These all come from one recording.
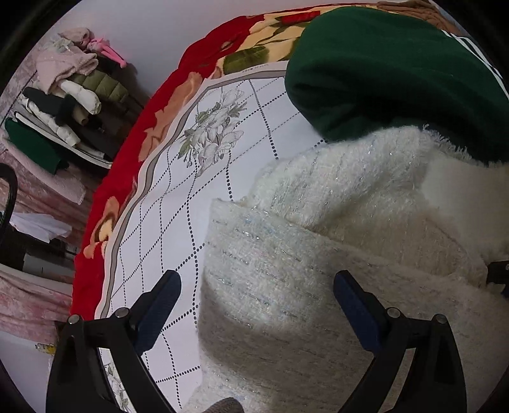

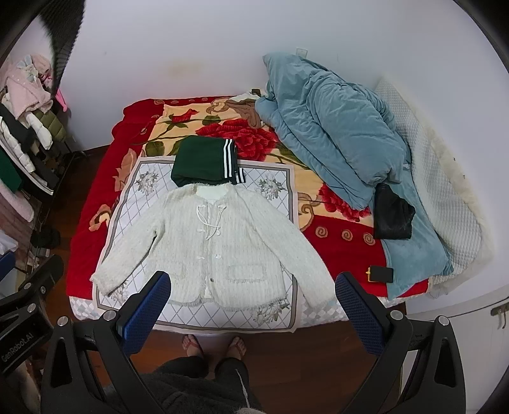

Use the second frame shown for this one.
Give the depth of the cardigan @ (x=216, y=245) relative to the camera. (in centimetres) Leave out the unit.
76.1
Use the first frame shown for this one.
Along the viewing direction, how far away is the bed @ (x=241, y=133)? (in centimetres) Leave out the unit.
22.8
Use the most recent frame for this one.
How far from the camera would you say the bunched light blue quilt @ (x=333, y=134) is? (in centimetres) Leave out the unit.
85.7
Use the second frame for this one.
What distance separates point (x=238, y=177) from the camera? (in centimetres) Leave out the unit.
90.9
